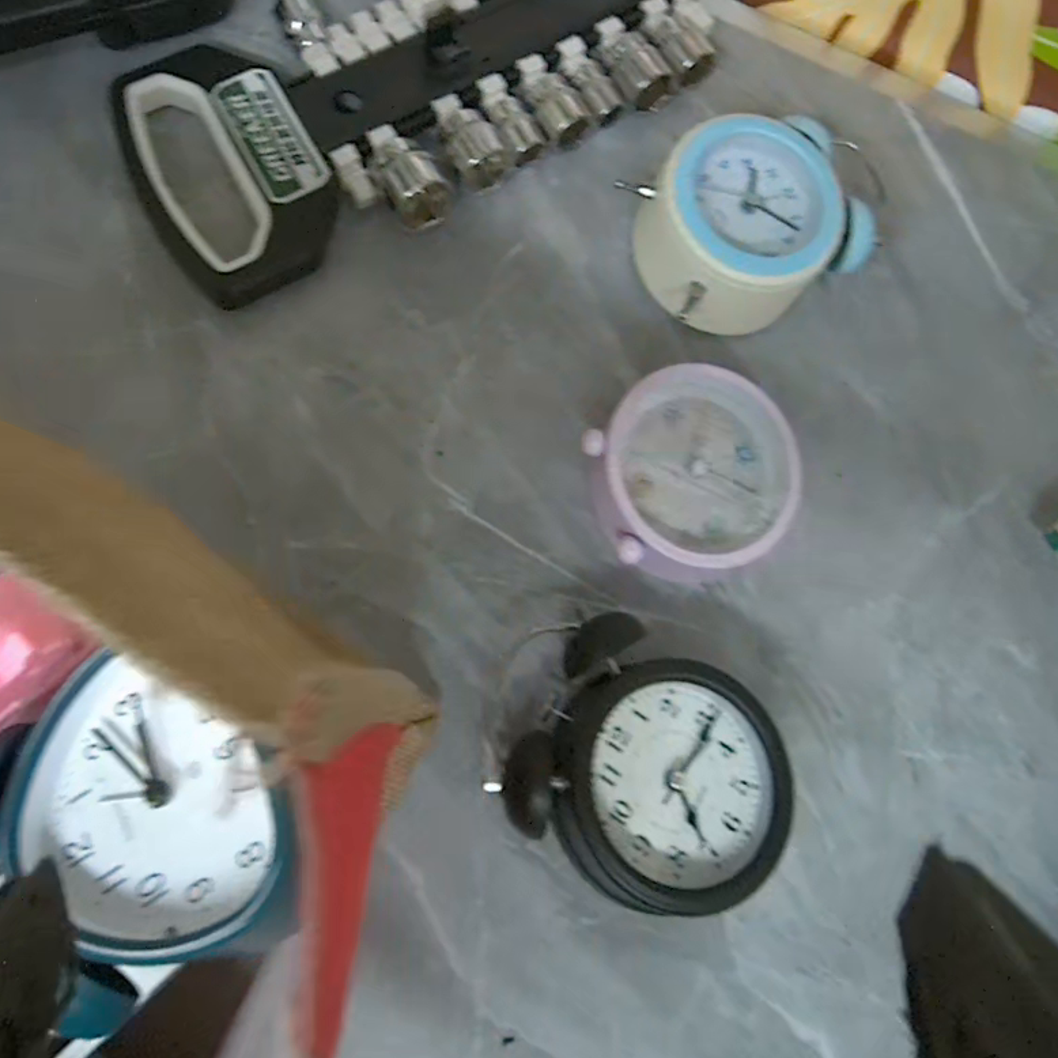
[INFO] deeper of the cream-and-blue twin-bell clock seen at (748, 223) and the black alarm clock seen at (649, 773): cream-and-blue twin-bell clock
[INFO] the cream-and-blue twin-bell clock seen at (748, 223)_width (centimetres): 9.7
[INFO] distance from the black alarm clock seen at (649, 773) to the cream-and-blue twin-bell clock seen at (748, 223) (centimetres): 22.0
